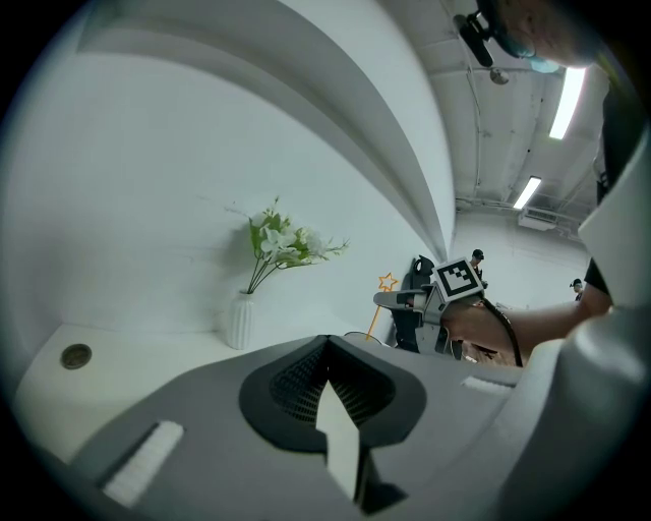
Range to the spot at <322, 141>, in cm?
The depth is 39.6 cm.
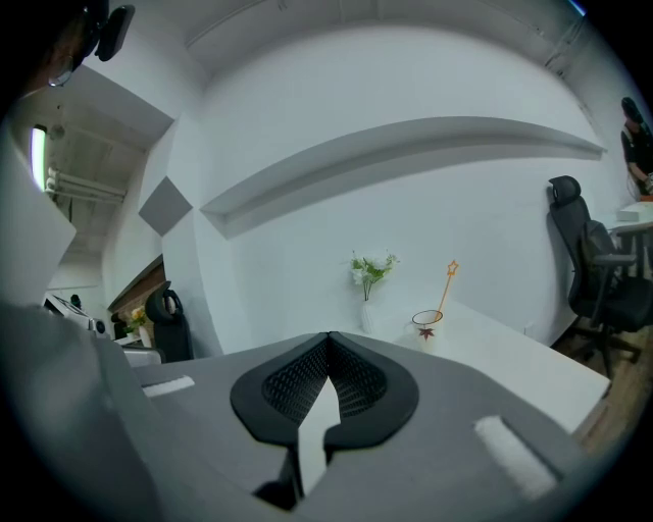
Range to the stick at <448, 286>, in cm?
The depth is 54.5 cm.
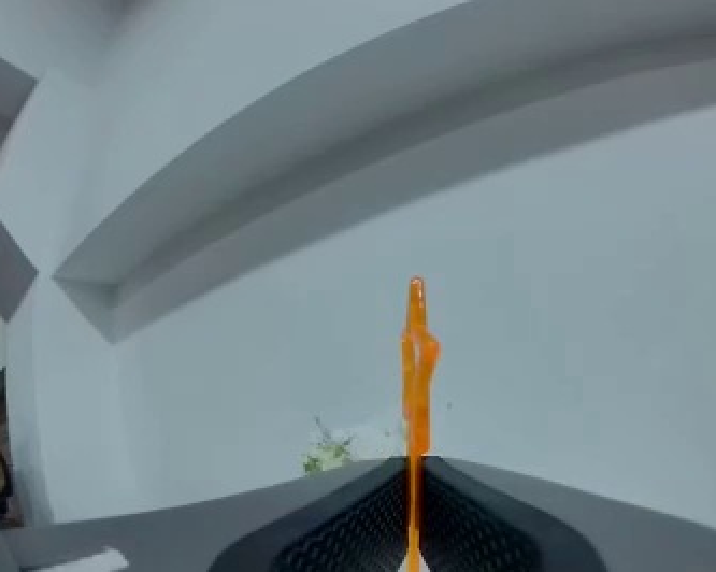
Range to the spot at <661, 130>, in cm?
The depth is 32.6 cm.
